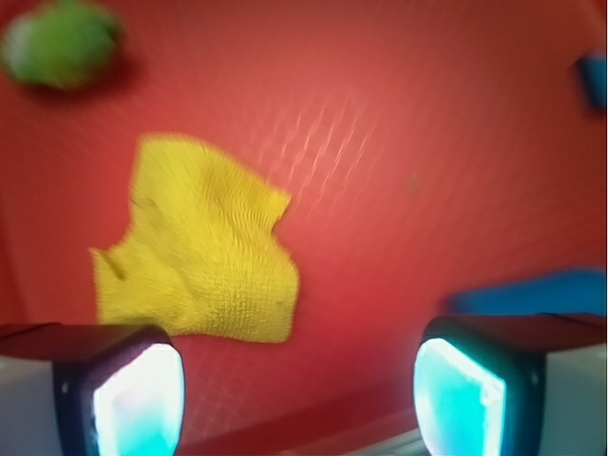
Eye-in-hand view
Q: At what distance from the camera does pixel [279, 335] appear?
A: 16.6 centimeters
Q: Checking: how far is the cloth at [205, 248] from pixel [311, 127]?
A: 8.8 centimeters
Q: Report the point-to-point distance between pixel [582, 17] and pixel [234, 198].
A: 25.5 centimeters
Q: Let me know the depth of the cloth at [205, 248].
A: 16.0 centimeters
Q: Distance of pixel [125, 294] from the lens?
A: 16.6 centimeters
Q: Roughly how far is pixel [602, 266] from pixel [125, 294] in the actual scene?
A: 27.5 centimeters
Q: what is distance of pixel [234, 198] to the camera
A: 17.0 centimeters
